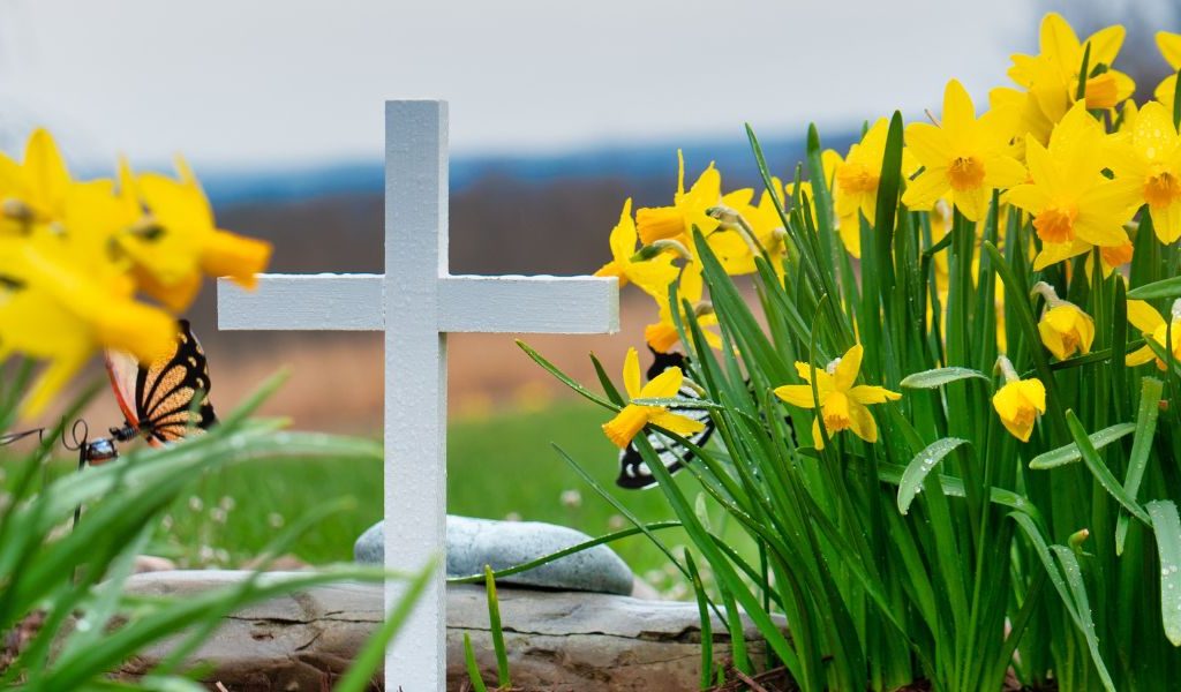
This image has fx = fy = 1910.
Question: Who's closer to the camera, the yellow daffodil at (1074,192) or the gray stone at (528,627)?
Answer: yellow daffodil

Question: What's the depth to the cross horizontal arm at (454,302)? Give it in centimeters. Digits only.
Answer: 94.6

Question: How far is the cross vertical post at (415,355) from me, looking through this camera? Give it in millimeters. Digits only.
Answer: 949

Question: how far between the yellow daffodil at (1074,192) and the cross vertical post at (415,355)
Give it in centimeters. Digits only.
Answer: 32.6

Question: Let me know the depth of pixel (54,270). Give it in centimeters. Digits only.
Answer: 58.9

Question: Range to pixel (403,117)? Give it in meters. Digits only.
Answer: 0.947

